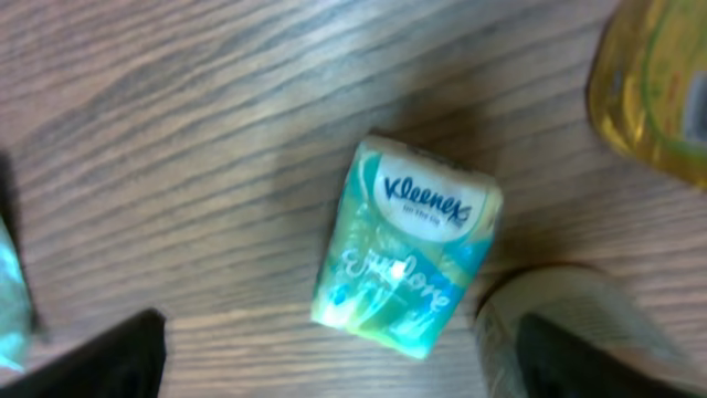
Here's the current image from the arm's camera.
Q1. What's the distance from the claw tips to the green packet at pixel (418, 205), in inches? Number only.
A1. 1.8

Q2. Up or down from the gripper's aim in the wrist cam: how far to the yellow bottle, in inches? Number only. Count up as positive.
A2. 2.8

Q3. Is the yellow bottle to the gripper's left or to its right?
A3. right

